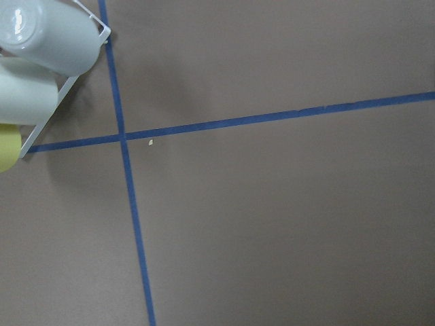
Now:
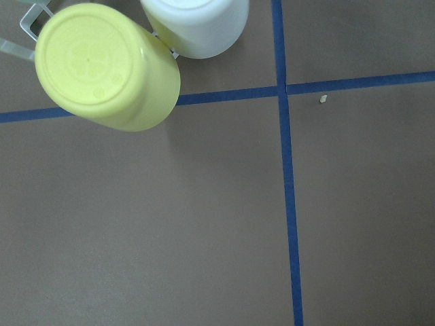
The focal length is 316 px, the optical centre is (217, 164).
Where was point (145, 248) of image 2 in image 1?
[38, 251]
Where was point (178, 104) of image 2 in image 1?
[53, 149]
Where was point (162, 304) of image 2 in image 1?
[52, 293]
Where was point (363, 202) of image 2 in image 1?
[186, 218]
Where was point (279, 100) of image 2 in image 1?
[121, 144]
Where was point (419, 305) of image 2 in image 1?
[237, 300]
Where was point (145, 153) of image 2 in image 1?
[34, 183]
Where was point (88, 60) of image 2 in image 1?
out of view
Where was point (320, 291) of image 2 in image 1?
[161, 286]
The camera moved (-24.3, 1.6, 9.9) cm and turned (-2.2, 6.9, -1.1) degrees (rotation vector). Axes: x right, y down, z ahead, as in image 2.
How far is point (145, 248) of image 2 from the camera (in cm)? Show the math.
Same point in image 1: (38, 251)
Lens distortion: small
Without the rotation = (38, 251) rotated by (2.2, -6.9, 1.1) degrees = (-16, 240)
Parallax in x = -16 - 145 = -161 px
Pixels from centre = -16 - 217 = -233 px
Depth = (focal length × move right - pixels from centre × move ahead) / parallax = (316 × (-24.3) - (-233) × 9.9) / (-161) = (-7678.8 - (-2306.7)) / (-161) = -5372.1 / (-161) = 33.4 cm
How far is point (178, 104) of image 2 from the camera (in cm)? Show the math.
Same point in image 1: (53, 149)
Lens distortion: small
Without the rotation = (53, 149) rotated by (2.2, -6.9, 1.1) degrees = (1, 131)
Parallax in x = 1 - 178 = -177 px
Pixels from centre = 1 - 217 = -216 px
Depth = (focal length × move right - pixels from centre × move ahead) / parallax = (316 × (-24.3) - (-216) × 9.9) / (-177) = (-7678.8 - (-2138.4)) / (-177) = -5540.4 / (-177) = 31.3 cm
